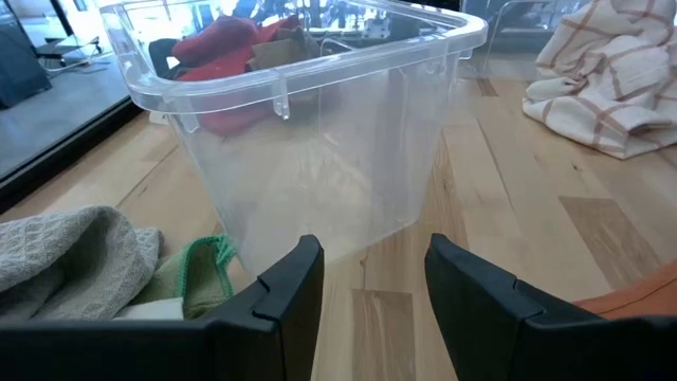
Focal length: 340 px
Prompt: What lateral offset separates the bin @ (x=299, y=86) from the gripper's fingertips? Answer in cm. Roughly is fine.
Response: 3 cm to the left

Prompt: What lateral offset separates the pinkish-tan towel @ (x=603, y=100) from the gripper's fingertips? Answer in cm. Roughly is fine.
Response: 29 cm to the right

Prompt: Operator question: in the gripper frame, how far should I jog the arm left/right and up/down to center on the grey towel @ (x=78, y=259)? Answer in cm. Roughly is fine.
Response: 16 cm to the left, 4 cm down

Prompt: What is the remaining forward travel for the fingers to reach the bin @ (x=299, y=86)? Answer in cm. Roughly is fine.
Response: 4 cm

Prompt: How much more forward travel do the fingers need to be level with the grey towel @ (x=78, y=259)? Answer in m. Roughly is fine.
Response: 0.07 m

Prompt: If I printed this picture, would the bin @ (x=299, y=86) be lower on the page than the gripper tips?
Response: no

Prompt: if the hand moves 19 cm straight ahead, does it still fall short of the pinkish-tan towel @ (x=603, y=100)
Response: yes

